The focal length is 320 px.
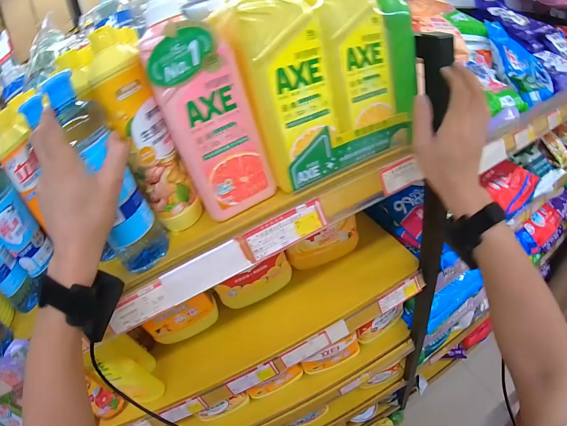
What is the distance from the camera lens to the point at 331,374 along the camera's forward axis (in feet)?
2.202

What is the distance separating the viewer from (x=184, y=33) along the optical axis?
0.771 feet

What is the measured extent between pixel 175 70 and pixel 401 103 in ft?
0.848

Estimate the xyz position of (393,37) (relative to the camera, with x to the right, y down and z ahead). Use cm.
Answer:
(11.8, -20.0, 30.0)

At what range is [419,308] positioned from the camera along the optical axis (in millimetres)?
634

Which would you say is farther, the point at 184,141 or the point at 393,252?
the point at 393,252

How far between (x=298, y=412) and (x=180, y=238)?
0.591 meters

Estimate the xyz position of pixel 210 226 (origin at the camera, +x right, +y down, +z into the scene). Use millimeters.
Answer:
(-84, 15, 357)

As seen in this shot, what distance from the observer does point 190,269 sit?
12.71 inches

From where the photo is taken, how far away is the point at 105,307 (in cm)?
26.9

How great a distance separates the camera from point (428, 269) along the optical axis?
21.51 inches

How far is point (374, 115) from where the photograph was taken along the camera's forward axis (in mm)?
338

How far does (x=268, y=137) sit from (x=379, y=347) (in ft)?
2.043

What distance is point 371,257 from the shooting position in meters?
0.595

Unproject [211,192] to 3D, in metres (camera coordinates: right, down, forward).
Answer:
(-0.075, -0.022, 0.321)

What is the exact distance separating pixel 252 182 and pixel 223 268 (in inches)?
3.85

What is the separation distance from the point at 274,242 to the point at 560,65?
2.866ft

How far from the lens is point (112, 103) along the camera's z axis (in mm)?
260

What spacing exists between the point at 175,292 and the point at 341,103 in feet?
0.890
